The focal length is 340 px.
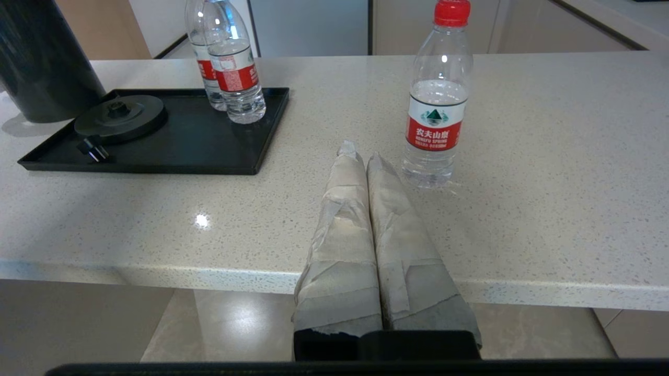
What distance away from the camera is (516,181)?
15.66 inches

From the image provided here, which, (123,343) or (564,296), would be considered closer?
(564,296)

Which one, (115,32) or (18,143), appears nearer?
(18,143)

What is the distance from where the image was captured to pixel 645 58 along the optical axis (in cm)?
66.2

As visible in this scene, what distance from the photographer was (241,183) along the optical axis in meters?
0.419

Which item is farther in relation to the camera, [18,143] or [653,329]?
[653,329]

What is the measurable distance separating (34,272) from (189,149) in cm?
22.3

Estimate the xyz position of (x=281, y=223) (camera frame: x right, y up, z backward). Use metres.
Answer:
(-0.059, -0.037, -0.364)

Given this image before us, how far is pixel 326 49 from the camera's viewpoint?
5.764ft

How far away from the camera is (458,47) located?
1.010 ft

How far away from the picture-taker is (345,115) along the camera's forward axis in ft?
1.763

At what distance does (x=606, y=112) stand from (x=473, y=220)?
35.3 cm

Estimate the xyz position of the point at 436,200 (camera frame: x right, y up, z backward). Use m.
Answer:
(0.115, -0.013, -0.381)

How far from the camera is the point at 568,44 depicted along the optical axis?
1184mm

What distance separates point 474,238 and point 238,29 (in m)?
0.400

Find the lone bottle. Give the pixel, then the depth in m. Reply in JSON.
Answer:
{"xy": [438, 99], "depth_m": 0.328}

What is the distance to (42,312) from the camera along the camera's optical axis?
2.472 feet

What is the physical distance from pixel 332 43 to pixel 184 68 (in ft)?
3.718
